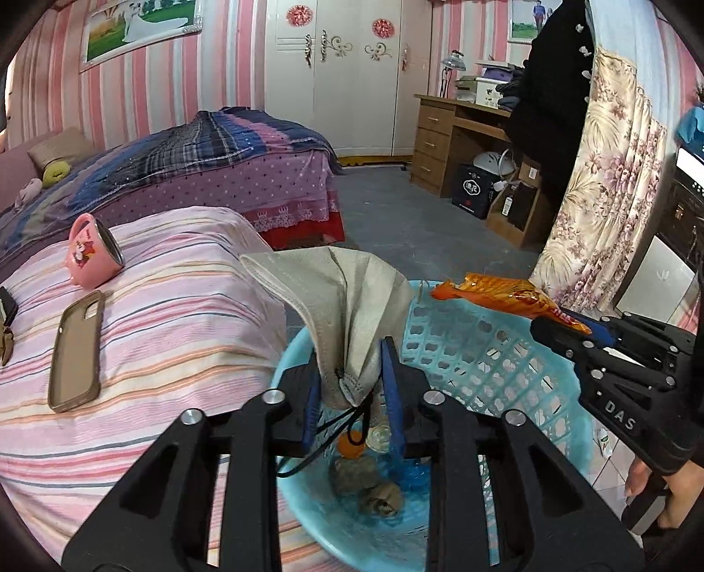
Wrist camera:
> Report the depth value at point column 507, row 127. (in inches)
40.3in
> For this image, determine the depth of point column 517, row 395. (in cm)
22.1cm
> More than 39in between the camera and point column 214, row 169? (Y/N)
N
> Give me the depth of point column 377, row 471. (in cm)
28.2cm
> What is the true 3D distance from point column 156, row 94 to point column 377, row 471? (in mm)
2944mm
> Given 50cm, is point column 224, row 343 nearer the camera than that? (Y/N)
Y
